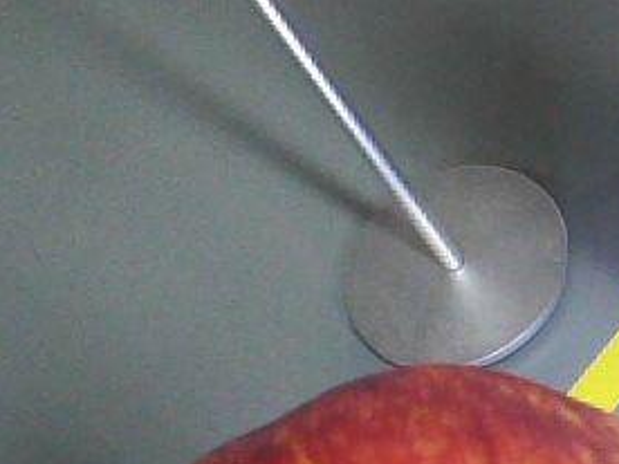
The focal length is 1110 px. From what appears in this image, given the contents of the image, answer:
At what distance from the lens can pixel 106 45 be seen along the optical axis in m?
1.865

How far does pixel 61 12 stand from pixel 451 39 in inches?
30.82

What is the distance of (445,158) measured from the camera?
1.390 metres

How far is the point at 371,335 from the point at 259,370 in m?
0.154

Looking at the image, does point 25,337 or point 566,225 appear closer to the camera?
point 566,225

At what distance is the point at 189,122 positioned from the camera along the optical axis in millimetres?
1666

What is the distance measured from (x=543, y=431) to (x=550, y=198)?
3.968 feet

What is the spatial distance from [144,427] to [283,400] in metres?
0.191

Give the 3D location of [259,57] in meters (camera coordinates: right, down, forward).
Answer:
(-0.070, -0.254, 1.663)

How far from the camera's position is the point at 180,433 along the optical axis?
1362 mm

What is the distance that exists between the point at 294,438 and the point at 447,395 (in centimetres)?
1.5

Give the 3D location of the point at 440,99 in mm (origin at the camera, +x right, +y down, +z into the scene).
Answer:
(173, -172, 1445)

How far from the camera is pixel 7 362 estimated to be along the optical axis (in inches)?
62.27

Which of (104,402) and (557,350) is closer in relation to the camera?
(557,350)

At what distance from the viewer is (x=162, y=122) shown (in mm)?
1695

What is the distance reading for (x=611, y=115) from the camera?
4.247ft

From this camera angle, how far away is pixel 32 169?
5.864ft

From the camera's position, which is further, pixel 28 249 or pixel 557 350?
pixel 28 249

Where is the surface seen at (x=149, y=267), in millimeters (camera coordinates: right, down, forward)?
(-212, 52, 1543)

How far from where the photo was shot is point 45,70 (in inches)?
75.23

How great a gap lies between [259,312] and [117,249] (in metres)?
0.286
